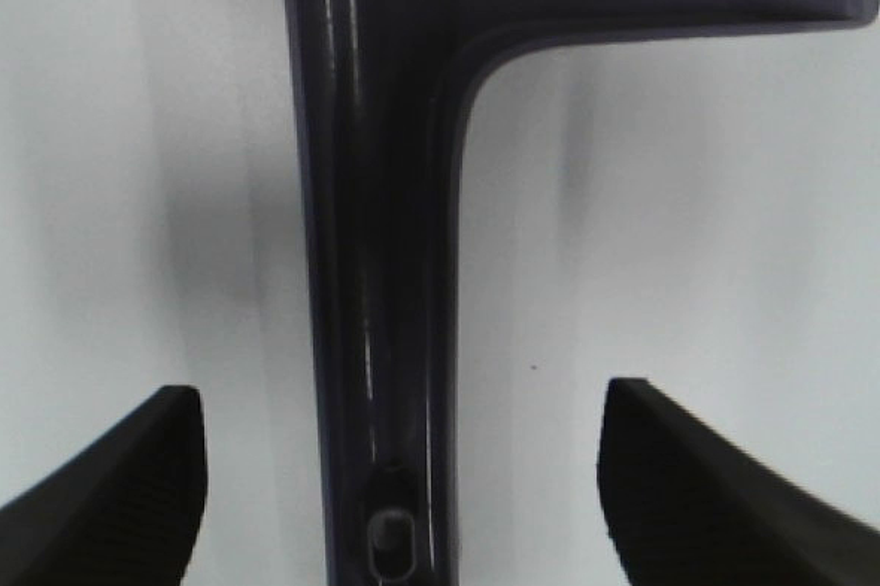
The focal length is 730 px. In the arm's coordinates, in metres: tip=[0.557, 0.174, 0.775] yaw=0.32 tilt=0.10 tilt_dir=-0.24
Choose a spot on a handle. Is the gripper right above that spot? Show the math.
Handle: pixel (375, 215)
Going straight down, the gripper lands at: (380, 310)
Error right in the image: about -0.001 m
Error up in the image: about 0.020 m
Image right, in the arm's axes = (cos(yaw), sin(yaw)) = (cos(0.32), sin(0.32)) = (0.949, 0.315)
Image up, in the arm's axes = (-sin(yaw), cos(yaw)) = (-0.315, 0.949)
Move = error right * image right + error up * image up = -0.001 * (0.949, 0.315) + 0.020 * (-0.315, 0.949) = (-0.007, 0.019) m
New position = tip + move = (0.557, 0.174) + (-0.007, 0.019) = (0.550, 0.193) m
Distance to move = sqrt((-0.007)^2 + 0.019^2) = 0.02025 m
Lined up (within 0.02 m)? 0.02025 >= 0.02, so no
